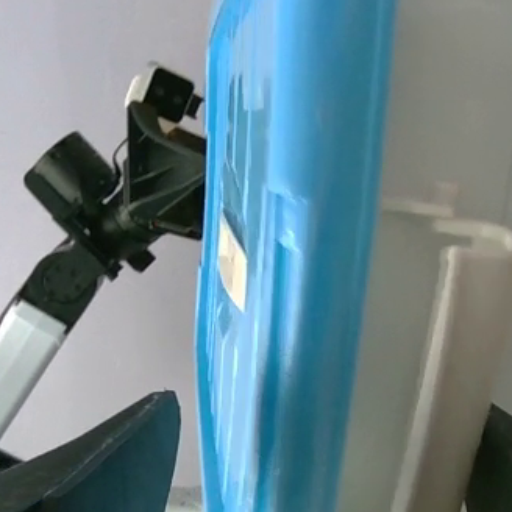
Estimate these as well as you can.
The gripper tips — how far from the white side handle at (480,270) in inches? Return JSON.
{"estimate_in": 2.3}
Am I, at my fingertips, closer than 6.2 in to the blue lid? Return JSON.
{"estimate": true}
